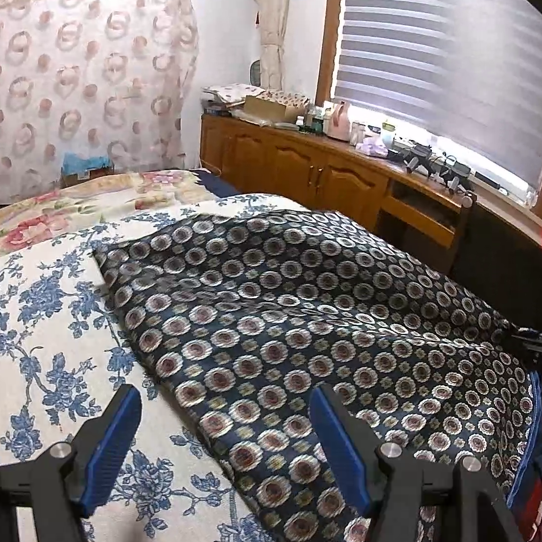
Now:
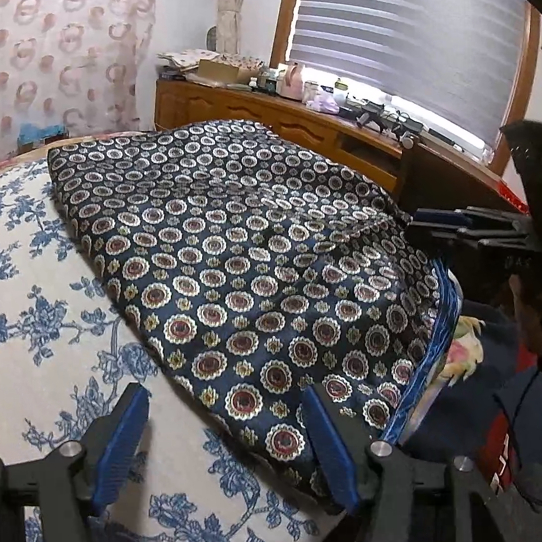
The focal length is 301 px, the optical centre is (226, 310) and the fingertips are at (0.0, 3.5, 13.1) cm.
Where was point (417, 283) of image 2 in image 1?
[513, 413]
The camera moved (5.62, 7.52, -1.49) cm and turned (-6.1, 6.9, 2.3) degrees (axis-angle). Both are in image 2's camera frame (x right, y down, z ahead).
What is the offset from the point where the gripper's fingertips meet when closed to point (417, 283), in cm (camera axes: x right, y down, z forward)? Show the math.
Same point in image 1: (513, 413)
Lens distortion: too large to triangulate
Depth by eye: about 21.1 cm
Right of the camera: about 15.8 cm
Down from the camera: about -2.2 cm
From the fingertips = (right, down, depth) - fingertips = (15.8, -2.2, 21.1) - (0.0, 3.5, 13.1) = (15.8, -5.7, 8.0) cm
Between the fingers? no
